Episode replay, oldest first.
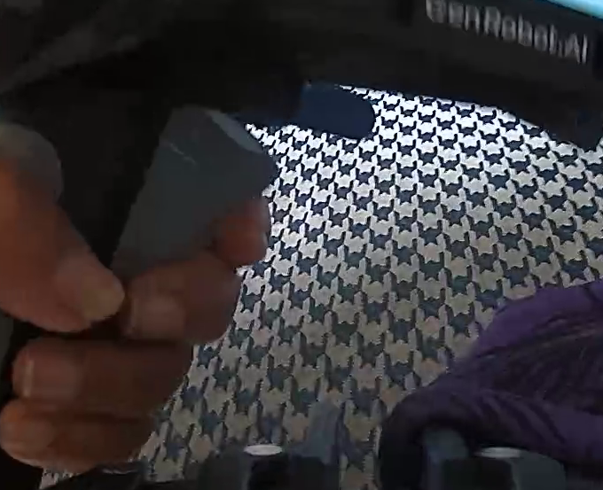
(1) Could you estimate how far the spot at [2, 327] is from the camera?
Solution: 13.7 cm
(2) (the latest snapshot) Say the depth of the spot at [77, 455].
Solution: 14.6 cm
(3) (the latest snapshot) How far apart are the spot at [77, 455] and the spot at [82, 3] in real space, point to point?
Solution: 10.1 cm
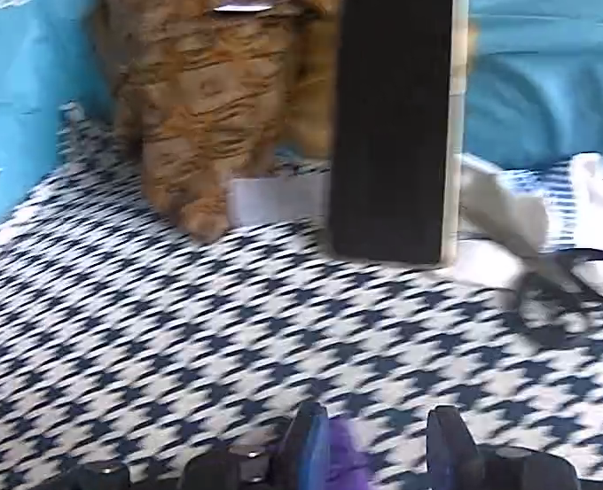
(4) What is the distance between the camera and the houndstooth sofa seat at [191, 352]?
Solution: 34.8 cm
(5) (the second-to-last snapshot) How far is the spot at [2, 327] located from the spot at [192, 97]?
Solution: 6.6 cm
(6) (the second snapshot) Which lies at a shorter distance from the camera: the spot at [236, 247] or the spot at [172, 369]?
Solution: the spot at [172, 369]
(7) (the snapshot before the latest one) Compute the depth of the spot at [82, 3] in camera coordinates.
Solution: 10.8 cm
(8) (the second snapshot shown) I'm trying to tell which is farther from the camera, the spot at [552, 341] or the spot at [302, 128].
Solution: the spot at [302, 128]
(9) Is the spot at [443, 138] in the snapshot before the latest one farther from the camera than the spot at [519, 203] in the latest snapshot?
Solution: yes
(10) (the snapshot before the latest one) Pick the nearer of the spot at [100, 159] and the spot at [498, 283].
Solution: the spot at [100, 159]
